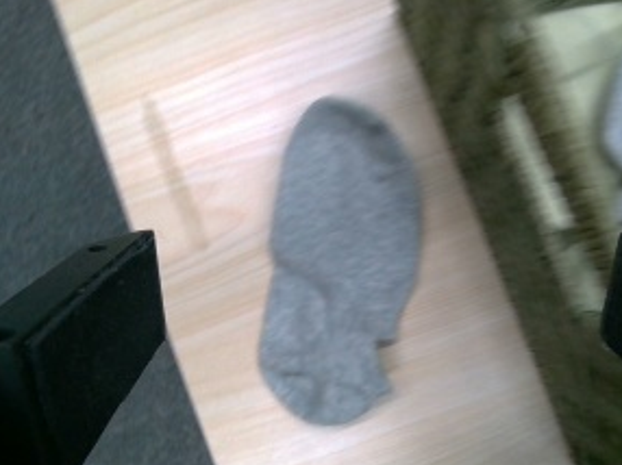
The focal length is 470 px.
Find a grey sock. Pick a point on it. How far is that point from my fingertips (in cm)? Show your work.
Where the fingertips would meet: pixel (394, 258), depth ≈ 11.2 cm
Grey sock: pixel (346, 200), depth ≈ 23.6 cm
Forward = object depth - fingertip depth = 23.6 - 11.2 = 12.4 cm
Right of the fingertips ≈ -1.3 cm
Down from the fingertips ≈ -2.7 cm
Straight-line distance = √(forward² + right² + down²) = √(12.4² + (-1.3)² + (-2.7)²) = 12.8 cm
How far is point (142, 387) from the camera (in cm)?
90.4
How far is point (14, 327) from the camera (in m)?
0.061
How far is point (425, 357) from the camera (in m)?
0.238
